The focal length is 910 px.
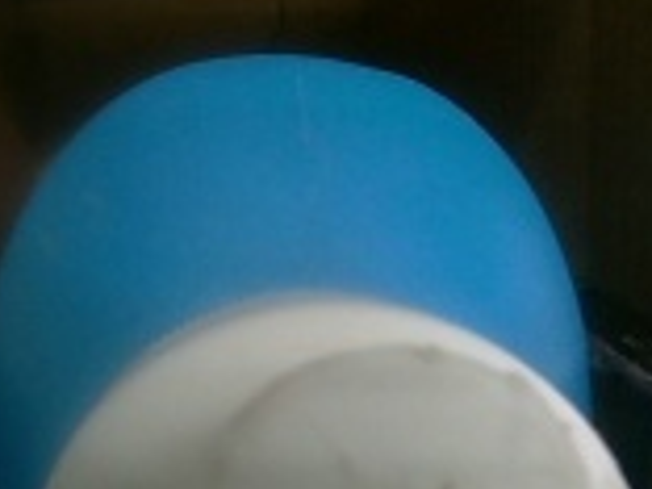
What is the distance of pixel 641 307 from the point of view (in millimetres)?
90

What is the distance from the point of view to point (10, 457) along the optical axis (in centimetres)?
7.3

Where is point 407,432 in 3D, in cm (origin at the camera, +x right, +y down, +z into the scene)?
(0.5, 1.2, 6.0)

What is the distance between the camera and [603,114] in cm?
11.7

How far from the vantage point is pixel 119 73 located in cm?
24.2

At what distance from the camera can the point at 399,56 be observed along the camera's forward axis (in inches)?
8.61

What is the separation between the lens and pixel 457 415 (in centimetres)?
6.1

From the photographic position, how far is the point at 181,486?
5.8cm

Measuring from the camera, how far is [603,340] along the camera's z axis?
0.086 m

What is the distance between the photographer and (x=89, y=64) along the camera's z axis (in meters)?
0.240
